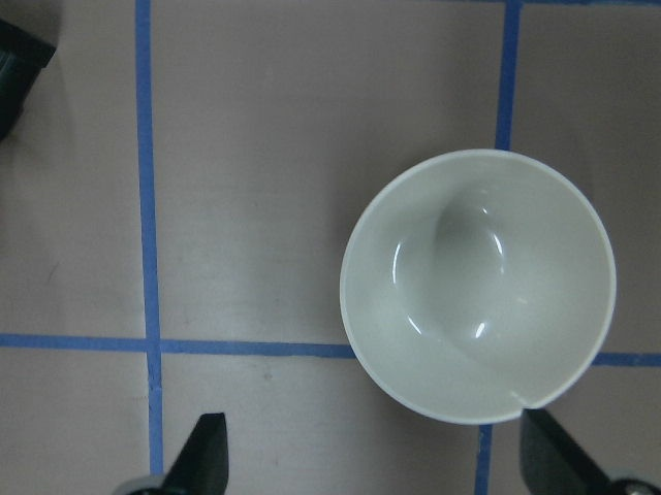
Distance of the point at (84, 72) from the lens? Maybe 32.3 cm.
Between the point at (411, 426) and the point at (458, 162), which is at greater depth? The point at (411, 426) is further away.
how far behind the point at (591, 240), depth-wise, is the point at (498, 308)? Just about 6.3 cm.
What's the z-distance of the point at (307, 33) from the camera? About 31.7 cm.
